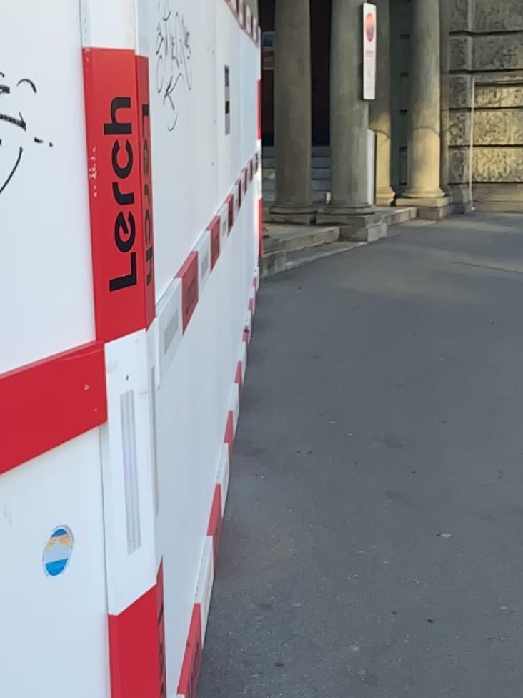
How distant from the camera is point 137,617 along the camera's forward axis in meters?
2.15

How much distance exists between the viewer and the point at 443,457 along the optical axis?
16.2 feet

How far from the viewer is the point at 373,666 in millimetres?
3212

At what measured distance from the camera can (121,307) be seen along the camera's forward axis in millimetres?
2043

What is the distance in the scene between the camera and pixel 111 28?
199cm

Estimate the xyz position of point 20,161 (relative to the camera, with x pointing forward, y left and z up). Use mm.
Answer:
(1736, 373, 288)

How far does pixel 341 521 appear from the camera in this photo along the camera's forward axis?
13.9 feet

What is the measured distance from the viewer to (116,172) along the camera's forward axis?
2114 mm

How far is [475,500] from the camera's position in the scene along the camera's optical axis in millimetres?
4471

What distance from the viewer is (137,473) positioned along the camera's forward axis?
6.93ft
